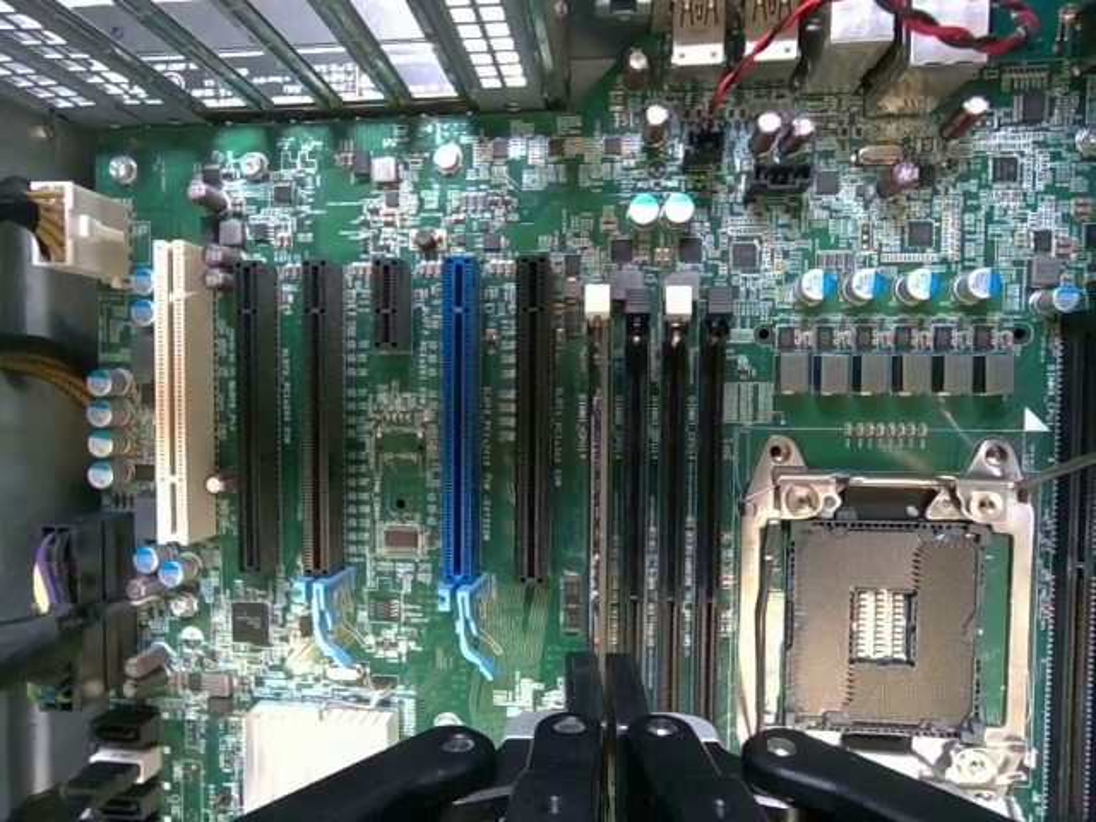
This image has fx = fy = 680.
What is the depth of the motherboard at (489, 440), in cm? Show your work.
True size ≈ 26.5 cm
Edge pixels: (122, 441), (1055, 439)
Size in the image = sqrt((1055 - 122)^2 + (441 - 439)^2) = 933 px
Depth = focal length * true size / size in the image = 680 * 26.5 / 933 = 19.3 cm
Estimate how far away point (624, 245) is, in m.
0.188
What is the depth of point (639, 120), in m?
0.187
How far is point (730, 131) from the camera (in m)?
0.184
